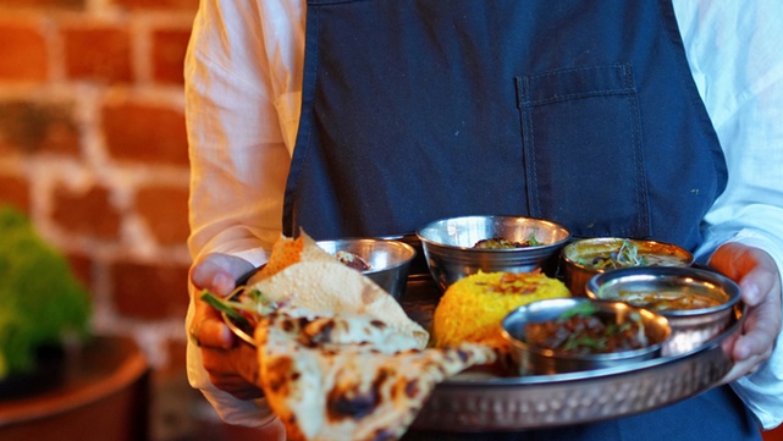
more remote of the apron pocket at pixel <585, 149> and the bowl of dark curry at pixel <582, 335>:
the apron pocket
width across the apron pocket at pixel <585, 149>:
9.8 centimeters
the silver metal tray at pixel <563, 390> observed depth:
112.4 centimeters
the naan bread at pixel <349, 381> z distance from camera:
115.7 centimeters
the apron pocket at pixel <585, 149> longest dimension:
14.2 centimeters
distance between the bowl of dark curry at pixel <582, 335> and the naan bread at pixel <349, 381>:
16.8 centimeters
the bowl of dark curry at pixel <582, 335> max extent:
11.5 centimeters
